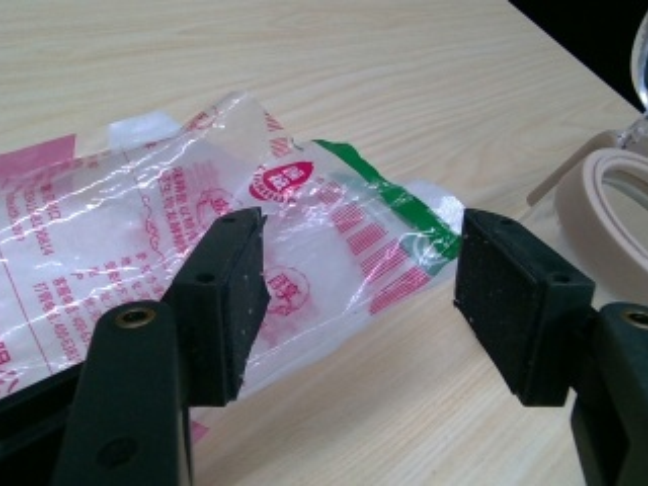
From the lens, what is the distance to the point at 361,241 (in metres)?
0.169

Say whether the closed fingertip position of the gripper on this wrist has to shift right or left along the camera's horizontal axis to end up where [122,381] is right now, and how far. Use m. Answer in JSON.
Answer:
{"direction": "left", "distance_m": 0.039}

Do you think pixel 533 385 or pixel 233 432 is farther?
pixel 233 432

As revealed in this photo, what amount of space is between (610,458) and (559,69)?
0.492m

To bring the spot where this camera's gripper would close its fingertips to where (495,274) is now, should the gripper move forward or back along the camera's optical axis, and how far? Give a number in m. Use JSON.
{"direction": "back", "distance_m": 0.021}

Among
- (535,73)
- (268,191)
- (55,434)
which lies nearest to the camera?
(55,434)

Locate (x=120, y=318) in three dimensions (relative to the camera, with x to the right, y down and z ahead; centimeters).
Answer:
(-3.3, 1.2, 7.2)

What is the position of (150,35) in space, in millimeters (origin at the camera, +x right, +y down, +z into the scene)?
(-111, -134, 284)

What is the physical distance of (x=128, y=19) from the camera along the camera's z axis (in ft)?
0.940

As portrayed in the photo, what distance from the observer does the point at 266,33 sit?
0.326 meters

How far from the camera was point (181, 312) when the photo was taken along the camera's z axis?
0.076m

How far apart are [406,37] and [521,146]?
14.3 centimetres

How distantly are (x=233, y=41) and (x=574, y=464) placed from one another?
1.060ft

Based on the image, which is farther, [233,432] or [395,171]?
[395,171]

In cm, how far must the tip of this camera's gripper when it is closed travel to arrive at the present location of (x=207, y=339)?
4.9

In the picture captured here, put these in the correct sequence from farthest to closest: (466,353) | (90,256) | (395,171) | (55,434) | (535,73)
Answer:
(535,73) > (395,171) > (466,353) > (90,256) > (55,434)

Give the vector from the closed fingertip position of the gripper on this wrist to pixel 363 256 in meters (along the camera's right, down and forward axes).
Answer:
(0.003, 0.003, 0.053)

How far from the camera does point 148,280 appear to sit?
149 mm

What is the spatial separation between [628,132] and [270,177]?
17.1 centimetres

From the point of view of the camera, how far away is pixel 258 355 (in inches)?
5.70

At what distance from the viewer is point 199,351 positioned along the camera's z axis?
0.078 metres

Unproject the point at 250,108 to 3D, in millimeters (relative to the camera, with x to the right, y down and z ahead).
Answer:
(-31, -57, 186)

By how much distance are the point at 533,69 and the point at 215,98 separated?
335mm

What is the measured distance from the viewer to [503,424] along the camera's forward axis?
205 mm

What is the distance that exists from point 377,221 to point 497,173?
7.12 inches

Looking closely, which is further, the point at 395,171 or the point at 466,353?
the point at 395,171

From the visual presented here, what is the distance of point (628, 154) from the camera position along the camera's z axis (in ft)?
0.635
